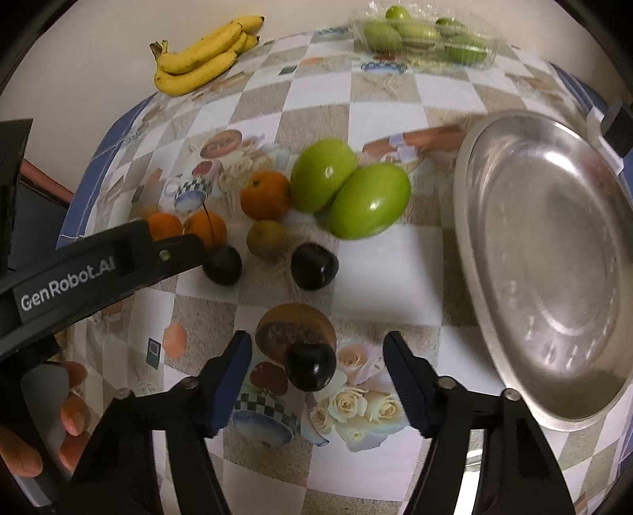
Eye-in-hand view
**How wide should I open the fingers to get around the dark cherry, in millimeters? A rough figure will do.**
Probably around 28 mm.

